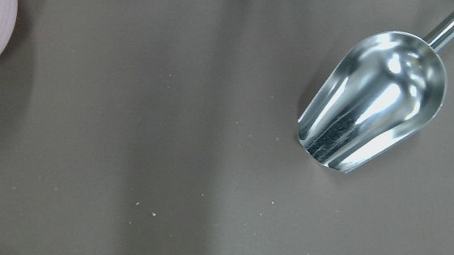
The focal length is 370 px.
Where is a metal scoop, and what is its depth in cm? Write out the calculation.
Location: (375, 103)
Edge pixels: (378, 34), (443, 99)
Size in pixels = sqrt((443 - 378)**2 + (99 - 34)**2) = 92 px
Actual size ~ 8.3 cm
Depth = focal length * actual size / size in pixels = 370 * 8.3 / 92 = 33.4 cm
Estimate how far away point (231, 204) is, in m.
0.370
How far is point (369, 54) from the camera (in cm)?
34.3
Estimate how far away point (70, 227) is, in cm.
36.7
